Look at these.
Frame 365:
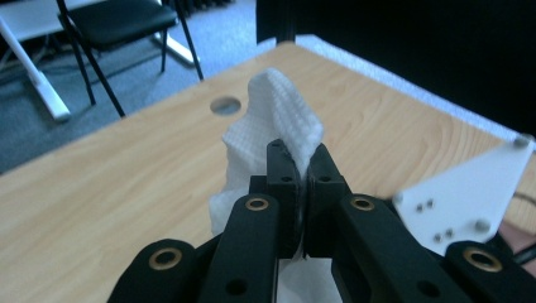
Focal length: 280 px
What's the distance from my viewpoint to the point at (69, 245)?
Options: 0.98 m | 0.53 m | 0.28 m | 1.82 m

0.28 m

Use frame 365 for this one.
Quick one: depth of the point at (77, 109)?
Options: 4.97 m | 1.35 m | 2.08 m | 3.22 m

1.35 m

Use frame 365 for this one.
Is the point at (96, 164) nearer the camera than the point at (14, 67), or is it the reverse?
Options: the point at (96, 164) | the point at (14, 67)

the point at (96, 164)

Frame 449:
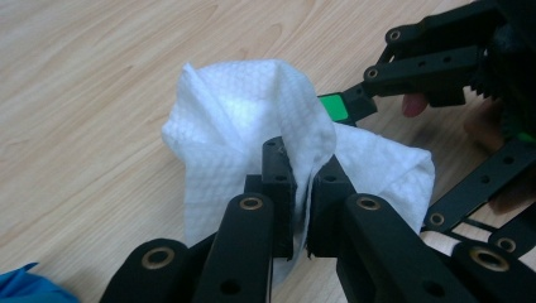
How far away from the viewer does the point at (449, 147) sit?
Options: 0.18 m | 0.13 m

0.18 m

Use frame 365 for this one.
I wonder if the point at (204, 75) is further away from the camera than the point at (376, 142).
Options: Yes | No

Yes

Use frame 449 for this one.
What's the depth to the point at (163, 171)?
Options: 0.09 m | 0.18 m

0.18 m

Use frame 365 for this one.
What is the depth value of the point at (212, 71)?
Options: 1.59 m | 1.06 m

1.59 m

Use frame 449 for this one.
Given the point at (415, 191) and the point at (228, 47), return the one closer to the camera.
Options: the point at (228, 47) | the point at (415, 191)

the point at (415, 191)

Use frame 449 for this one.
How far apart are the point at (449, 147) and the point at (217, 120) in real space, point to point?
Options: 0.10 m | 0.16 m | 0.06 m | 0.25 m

0.16 m

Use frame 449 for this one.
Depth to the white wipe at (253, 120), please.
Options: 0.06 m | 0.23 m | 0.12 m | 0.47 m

0.12 m

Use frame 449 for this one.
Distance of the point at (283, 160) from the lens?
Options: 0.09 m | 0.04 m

0.09 m

